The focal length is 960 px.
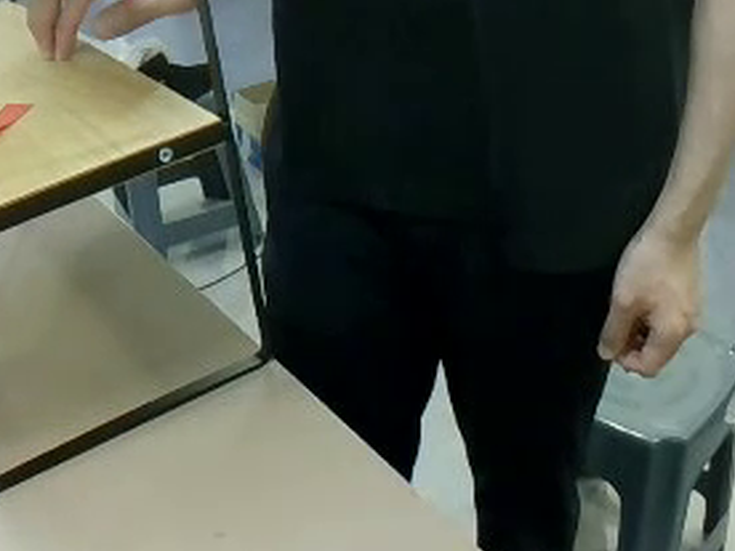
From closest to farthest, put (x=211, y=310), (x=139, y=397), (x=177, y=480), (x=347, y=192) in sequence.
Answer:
(x=177, y=480)
(x=139, y=397)
(x=211, y=310)
(x=347, y=192)

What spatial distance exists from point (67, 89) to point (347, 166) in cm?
23.3

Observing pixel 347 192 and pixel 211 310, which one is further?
pixel 347 192

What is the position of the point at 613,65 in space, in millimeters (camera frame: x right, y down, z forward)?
(154, -130, 574)

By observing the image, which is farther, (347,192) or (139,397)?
(347,192)

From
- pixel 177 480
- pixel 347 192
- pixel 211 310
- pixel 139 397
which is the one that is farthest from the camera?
pixel 347 192

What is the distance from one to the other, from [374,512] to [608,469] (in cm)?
77.4

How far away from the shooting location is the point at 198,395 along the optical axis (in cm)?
56.1

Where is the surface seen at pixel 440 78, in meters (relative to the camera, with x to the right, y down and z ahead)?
(0.051, -0.132, 0.638)

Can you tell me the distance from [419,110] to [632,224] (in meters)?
0.166

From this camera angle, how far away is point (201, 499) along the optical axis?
488 millimetres

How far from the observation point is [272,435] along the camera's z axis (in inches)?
20.74

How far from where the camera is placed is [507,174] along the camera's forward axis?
0.638 meters

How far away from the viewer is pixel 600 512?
1219mm

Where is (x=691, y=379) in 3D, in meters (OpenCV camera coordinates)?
(0.421, 0.127, 1.192)

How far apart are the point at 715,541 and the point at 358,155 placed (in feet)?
3.120

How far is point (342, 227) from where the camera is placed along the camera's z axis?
0.777 m

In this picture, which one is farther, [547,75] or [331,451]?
[547,75]

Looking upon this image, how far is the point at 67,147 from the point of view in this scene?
483mm

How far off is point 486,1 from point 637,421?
70.0cm

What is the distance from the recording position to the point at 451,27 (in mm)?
613

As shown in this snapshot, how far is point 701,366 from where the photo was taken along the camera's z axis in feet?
3.973

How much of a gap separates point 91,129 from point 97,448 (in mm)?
181
